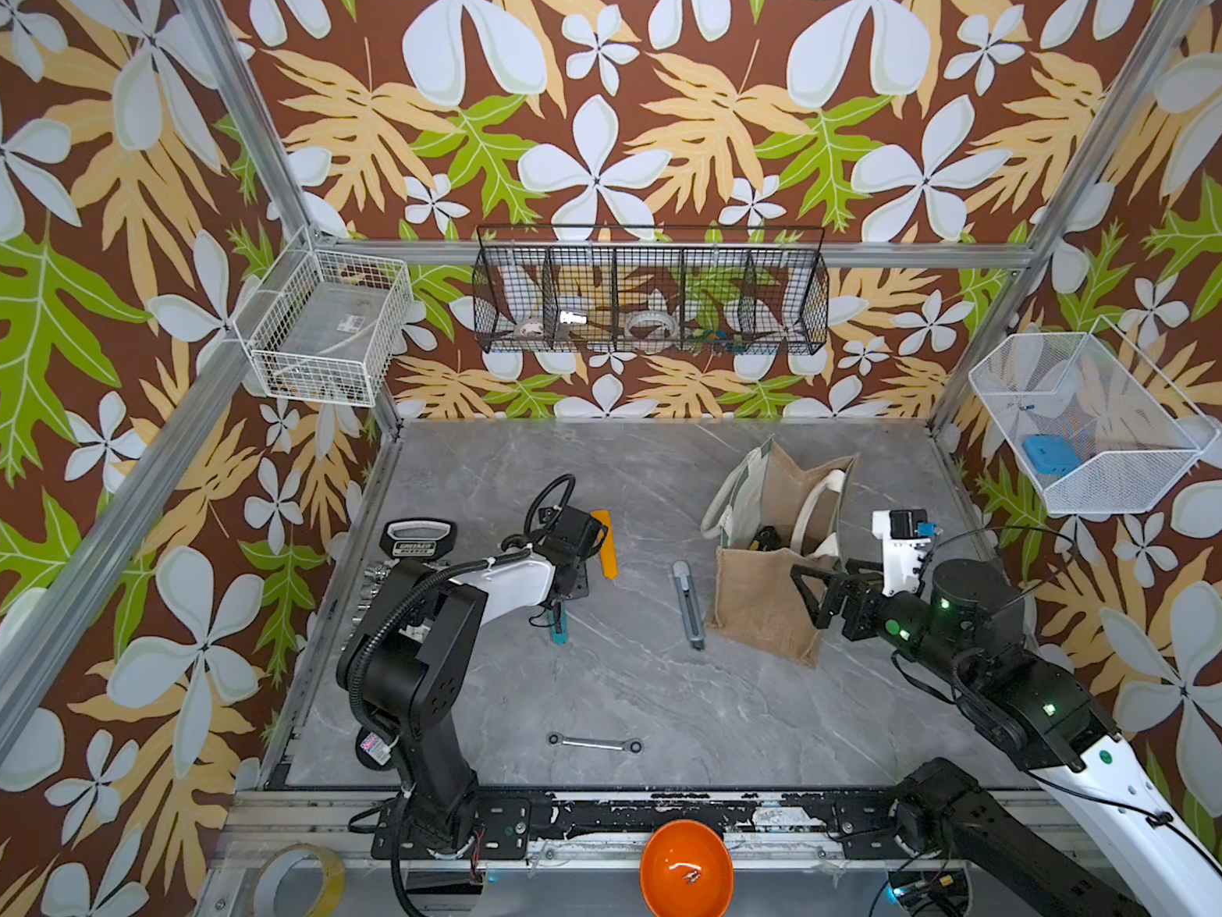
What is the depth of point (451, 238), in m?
0.94
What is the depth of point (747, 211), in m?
0.91
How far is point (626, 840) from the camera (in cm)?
75.3
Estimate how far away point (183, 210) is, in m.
0.69
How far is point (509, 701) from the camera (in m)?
0.86
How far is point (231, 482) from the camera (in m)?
0.77
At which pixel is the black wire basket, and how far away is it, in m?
(693, 290), 0.982 m
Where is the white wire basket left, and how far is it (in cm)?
(322, 325), 86.1 cm
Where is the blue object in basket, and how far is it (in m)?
(1049, 454), 0.824 m
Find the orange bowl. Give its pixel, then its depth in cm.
(686, 869), 72.1 cm
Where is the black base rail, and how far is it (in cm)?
(850, 825), 75.5 cm
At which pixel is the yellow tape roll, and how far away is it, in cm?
(265, 883), 68.6 cm
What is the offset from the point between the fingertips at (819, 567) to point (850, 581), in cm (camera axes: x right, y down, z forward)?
0.1, -0.1, -9.9
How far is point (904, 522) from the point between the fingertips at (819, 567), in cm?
13.8
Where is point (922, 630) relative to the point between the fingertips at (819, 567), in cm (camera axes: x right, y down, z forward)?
6.2, 4.3, -12.7
